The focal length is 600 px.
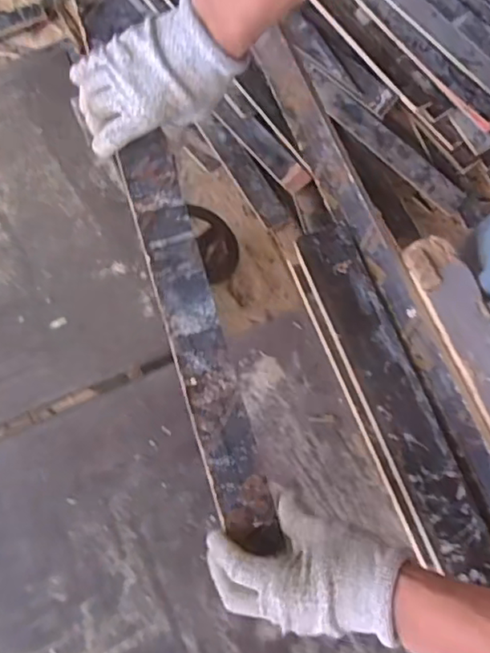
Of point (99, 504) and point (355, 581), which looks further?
point (99, 504)

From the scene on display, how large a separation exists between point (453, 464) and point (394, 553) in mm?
184

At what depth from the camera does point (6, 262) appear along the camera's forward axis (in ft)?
2.19

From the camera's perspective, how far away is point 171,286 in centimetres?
55.1

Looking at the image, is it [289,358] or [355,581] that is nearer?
[355,581]

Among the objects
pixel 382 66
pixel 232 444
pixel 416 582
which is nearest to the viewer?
pixel 416 582

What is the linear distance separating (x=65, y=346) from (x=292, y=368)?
0.24 meters

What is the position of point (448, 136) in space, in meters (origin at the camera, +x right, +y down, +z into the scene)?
(0.523, -0.484, 1.472)

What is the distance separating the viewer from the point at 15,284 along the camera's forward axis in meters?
0.67

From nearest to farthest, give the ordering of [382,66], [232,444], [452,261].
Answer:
[232,444], [452,261], [382,66]

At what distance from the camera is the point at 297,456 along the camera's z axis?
0.64 metres

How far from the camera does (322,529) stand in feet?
1.63

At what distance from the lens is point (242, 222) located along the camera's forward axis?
148.7 cm

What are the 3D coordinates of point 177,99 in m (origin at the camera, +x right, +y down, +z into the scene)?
(-0.054, -0.190, 0.499)

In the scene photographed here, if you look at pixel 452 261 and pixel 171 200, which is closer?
pixel 171 200

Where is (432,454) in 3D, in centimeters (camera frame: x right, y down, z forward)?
(19.5, 12.9, 61.4)

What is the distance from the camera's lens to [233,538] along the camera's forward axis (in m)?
0.53

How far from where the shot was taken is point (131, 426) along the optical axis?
2.091 ft

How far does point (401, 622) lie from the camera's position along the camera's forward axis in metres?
0.43

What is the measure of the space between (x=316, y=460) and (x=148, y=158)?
1.134ft

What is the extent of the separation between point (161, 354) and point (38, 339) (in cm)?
12.8

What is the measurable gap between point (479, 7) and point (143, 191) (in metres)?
1.40

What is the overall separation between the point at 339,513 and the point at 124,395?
0.25 metres
